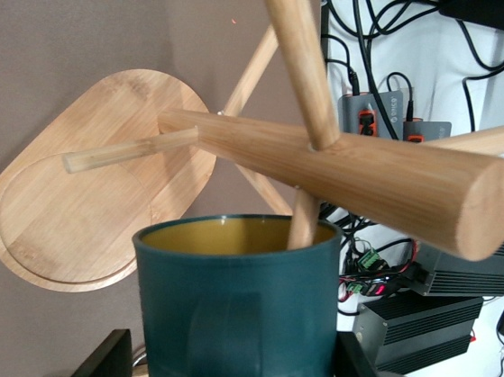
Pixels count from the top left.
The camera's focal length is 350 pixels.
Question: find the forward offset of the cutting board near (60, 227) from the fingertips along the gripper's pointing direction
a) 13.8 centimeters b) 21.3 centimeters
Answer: a) 13.8 centimeters

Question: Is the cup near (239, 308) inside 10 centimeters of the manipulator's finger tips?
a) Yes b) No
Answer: a) Yes

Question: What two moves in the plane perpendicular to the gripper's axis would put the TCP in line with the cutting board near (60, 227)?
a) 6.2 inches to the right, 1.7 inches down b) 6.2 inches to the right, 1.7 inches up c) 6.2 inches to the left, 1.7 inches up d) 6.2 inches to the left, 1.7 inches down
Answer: c) 6.2 inches to the left, 1.7 inches up

